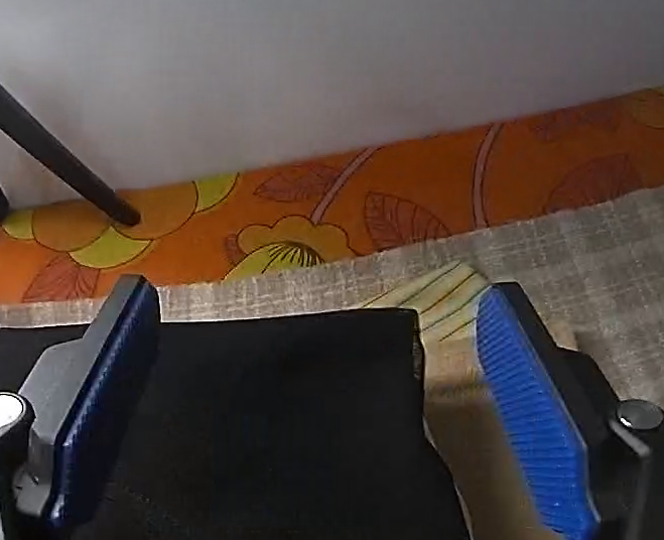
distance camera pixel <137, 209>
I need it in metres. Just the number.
0.364
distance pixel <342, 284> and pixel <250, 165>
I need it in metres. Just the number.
0.108
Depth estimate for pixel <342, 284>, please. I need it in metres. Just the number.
0.312
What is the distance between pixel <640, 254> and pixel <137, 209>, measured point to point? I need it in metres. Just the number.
0.286
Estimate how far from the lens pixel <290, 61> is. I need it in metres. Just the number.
0.317
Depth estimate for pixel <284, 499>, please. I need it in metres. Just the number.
0.155
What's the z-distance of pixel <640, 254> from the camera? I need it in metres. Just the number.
0.294
